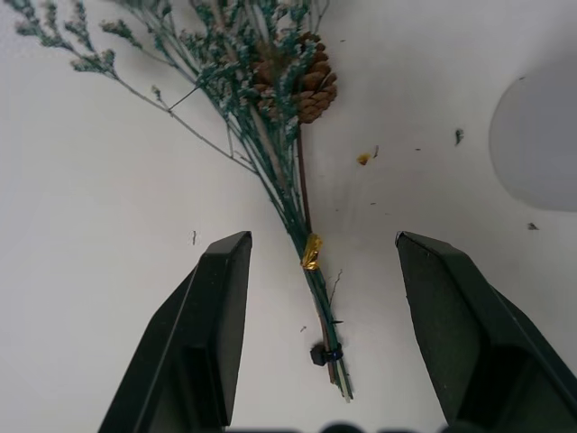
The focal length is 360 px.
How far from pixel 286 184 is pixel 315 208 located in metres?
0.020

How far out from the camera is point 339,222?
16.4 cm

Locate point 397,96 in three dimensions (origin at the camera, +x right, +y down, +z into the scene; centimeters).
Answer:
(5.1, -5.7, 16.6)

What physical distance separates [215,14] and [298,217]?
0.289ft

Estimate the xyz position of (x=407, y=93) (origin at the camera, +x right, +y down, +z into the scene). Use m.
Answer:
(0.056, -0.059, 0.166)

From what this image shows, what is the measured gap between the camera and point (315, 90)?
5.59 inches

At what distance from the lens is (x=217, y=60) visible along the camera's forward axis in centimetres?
13.3

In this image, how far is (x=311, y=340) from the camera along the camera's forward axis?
0.163 m

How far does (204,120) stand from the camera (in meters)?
0.155

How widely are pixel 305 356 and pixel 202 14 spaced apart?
0.151m

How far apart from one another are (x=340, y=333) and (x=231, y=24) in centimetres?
13.9

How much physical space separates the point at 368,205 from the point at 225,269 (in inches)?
4.14

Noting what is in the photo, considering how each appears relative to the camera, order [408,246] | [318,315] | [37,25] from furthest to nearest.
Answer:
[318,315], [37,25], [408,246]

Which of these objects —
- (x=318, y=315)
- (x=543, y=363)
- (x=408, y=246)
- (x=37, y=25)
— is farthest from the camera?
(x=318, y=315)

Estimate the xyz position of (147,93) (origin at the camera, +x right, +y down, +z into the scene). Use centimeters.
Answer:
(-6.0, -5.3, 14.9)

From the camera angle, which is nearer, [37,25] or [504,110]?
[37,25]

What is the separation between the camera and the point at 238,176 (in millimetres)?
158

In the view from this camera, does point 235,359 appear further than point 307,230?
No

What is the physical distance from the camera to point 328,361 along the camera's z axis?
0.528 ft

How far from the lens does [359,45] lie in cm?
16.2

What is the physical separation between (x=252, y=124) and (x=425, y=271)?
9.0cm

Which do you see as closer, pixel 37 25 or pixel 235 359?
pixel 235 359

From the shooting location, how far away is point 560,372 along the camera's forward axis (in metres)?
0.060
